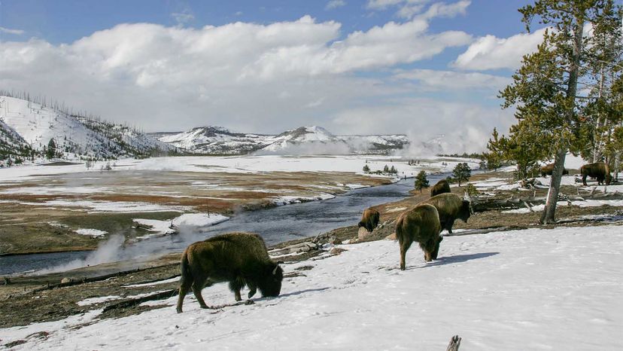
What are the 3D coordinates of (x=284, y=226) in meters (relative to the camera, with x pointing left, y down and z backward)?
(3.27, 6.05, -45.88)

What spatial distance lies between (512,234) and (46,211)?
5804cm

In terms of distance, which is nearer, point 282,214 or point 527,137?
point 527,137

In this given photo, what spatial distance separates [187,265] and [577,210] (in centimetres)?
2063

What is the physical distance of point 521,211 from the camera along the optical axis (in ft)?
75.0

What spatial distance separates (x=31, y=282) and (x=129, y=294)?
14.0m

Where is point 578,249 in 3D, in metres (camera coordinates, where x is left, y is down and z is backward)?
(-8.55, 2.37, -12.34)

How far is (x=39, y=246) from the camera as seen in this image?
122 ft

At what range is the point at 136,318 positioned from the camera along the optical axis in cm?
1077

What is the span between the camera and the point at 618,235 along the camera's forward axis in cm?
1402

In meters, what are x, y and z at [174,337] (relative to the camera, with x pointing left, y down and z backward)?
(2.88, 3.42, -8.12)

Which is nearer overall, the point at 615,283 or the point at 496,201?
the point at 615,283

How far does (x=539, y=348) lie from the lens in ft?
17.2

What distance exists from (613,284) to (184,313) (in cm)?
1027

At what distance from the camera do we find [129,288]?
17281mm

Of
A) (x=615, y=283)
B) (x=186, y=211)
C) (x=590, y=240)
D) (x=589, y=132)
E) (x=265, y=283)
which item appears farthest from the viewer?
(x=186, y=211)

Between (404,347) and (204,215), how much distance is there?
164 ft

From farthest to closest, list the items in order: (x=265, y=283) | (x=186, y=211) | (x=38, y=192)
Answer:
1. (x=38, y=192)
2. (x=186, y=211)
3. (x=265, y=283)

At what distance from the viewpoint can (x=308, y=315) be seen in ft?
28.3

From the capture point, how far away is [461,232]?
1823cm

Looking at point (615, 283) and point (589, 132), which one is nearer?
point (615, 283)

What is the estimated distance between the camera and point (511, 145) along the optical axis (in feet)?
55.5

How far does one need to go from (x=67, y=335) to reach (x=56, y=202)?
207 ft
